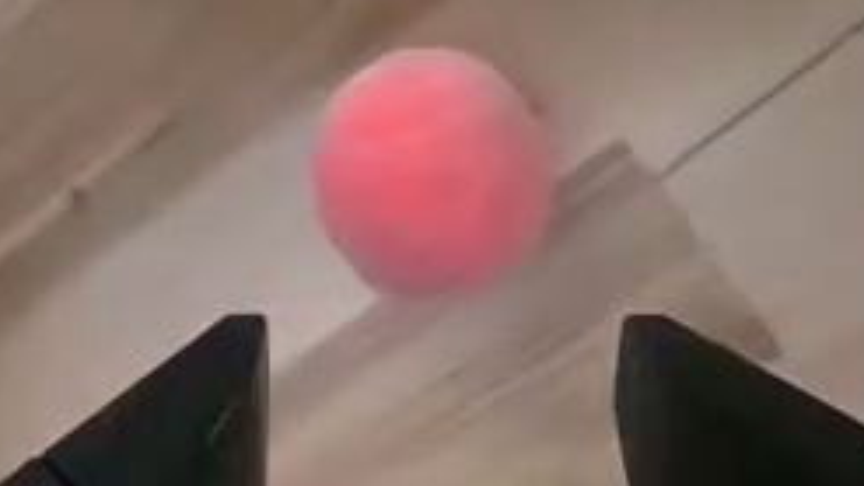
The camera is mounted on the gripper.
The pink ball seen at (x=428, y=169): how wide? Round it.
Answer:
0.04 m
